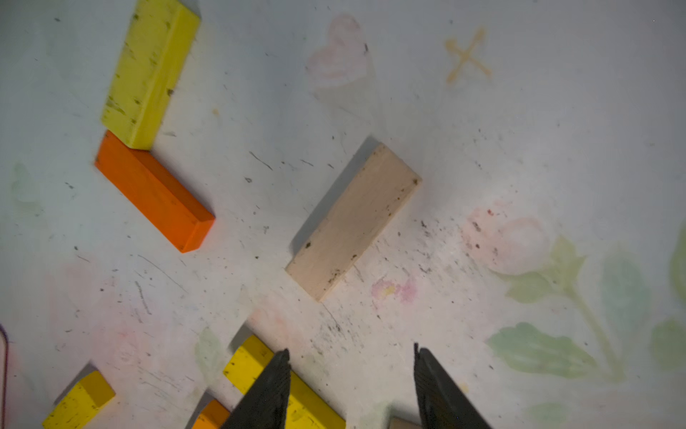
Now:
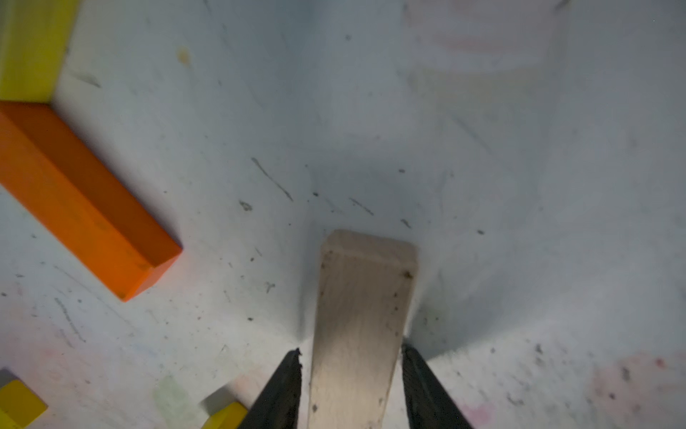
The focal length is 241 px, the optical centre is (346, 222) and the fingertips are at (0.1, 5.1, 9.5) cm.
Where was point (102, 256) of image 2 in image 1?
[173, 222]
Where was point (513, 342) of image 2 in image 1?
[407, 224]
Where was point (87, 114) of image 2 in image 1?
[167, 152]
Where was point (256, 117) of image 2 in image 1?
[250, 131]
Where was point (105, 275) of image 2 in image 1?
[174, 234]
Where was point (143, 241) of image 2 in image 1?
[194, 209]
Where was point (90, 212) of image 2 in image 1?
[169, 196]
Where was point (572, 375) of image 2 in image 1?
[449, 237]
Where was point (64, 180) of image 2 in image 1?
[158, 181]
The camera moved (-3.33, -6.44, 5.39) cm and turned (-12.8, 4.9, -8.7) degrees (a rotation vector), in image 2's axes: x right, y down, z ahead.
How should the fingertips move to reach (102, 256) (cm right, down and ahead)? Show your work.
Same point in image 1: (173, 222)
Lens distortion: small
Corrected for the turn = (173, 222) rotated by (12.8, -4.9, 8.7) degrees = (138, 134)
Shift in y = 134 - 256 = -122 px
Pixels from centre = 134 - 222 = -88 px
Depth = (focal length · move down - pixels from centre · move ahead) / shift = (241 · (-6.44) - (-88) · 5.39) / (-122) = (-1552.04 - (-474.32)) / (-122) = -1077.72 / (-122) = 8.8 cm
Right of the camera = (x - centre x) · depth / focal length = (102 - 346) · 8.8 / 241 = -8.9 cm
Down from the camera = (y - centre y) · depth / focal length = (256 - 222) · 8.8 / 241 = 1.2 cm
Offset = (right, down, depth) - fingertips = (-8.9, 1.2, 8.8) - (0.1, 5.1, 9.5) = (-9.0, -3.9, -0.7) cm
Between the fingers? no
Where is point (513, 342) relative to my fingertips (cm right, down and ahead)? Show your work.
Same point in image 1: (407, 224)
Lens distortion: small
Corrected for the turn = (407, 224) rotated by (12.8, -4.9, 8.7) degrees = (390, 178)
Shift in y = 178 - 342 = -164 px
Pixels from centre = 178 - 222 = -44 px
Depth = (focal length · move down - pixels from centre · move ahead) / shift = (241 · (-6.44) - (-44) · 5.39) / (-164) = (-1552.04 - (-237.16)) / (-164) = -1314.88 / (-164) = 8.0 cm
Right of the camera ≈ 5.5 cm
Down from the camera ≈ 3.7 cm
Offset = (right, down, depth) - fingertips = (5.5, 3.7, 8.0) - (0.1, 5.1, 9.5) = (5.4, -1.4, -1.5) cm
Between the fingers? no
